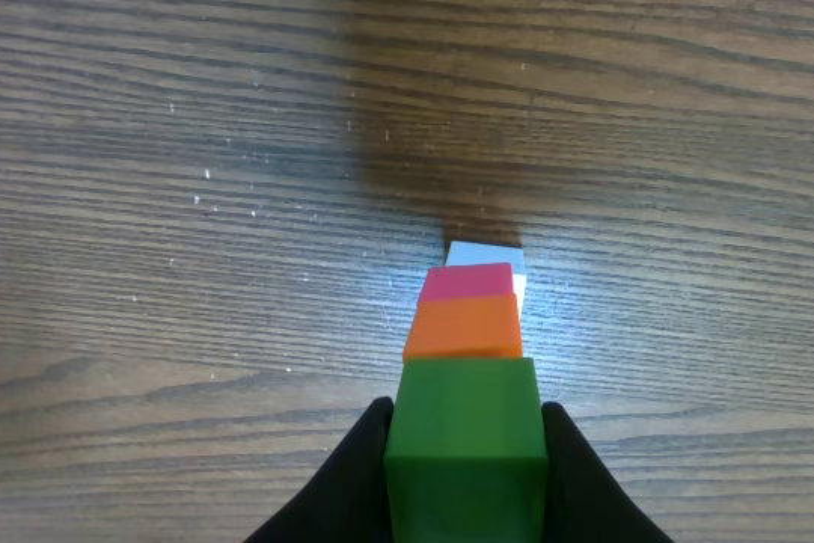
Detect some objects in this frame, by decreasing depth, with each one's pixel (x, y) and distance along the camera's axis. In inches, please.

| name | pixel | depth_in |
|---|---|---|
| light blue block | [460, 252] | 6.9 |
| pink block | [481, 279] | 5.4 |
| orange block | [489, 326] | 4.4 |

